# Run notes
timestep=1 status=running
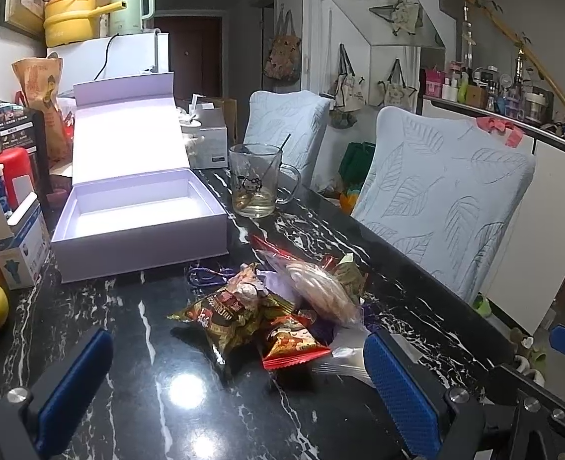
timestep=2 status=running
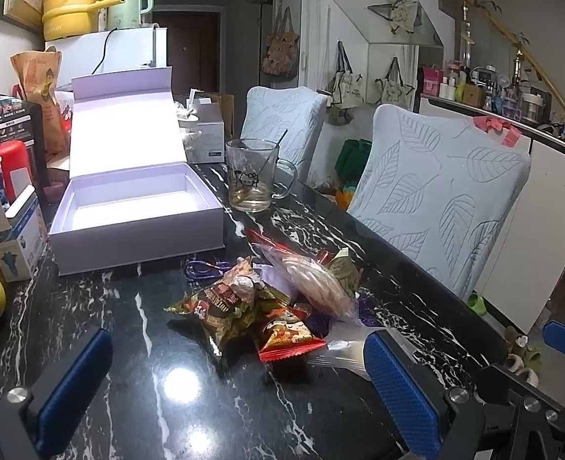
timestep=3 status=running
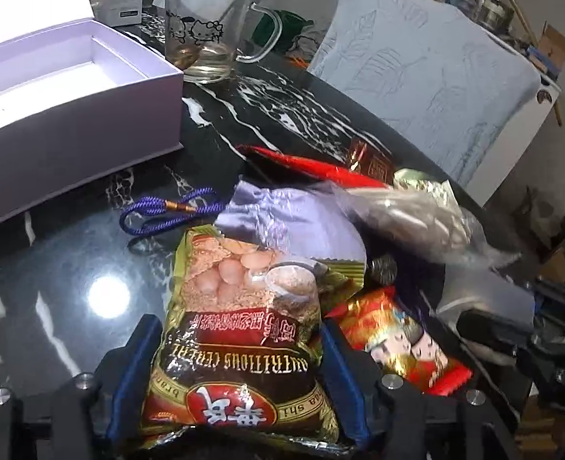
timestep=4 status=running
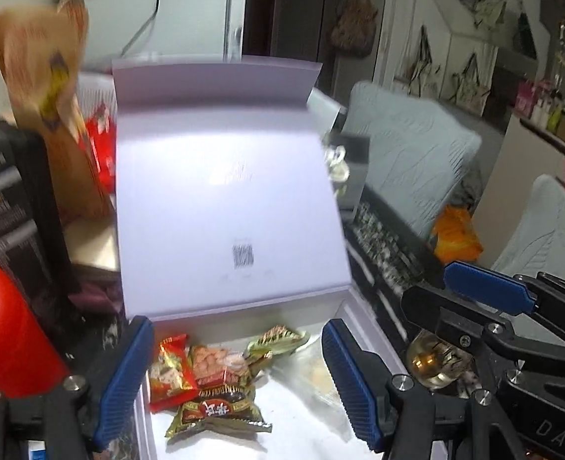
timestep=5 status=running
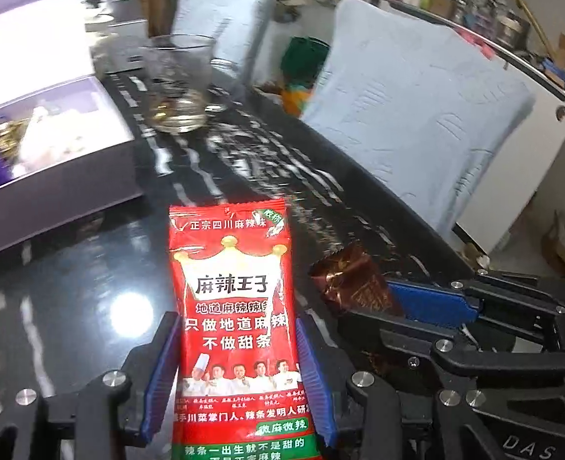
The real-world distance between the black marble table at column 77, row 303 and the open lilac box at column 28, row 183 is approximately 10 centimetres.
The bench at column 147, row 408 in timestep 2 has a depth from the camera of 18 centimetres.
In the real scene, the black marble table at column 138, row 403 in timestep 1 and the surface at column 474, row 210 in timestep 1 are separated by 65 centimetres, point to point.
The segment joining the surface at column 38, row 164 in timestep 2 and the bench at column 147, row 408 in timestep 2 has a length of 51 centimetres.
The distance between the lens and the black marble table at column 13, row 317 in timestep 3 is 10 centimetres.
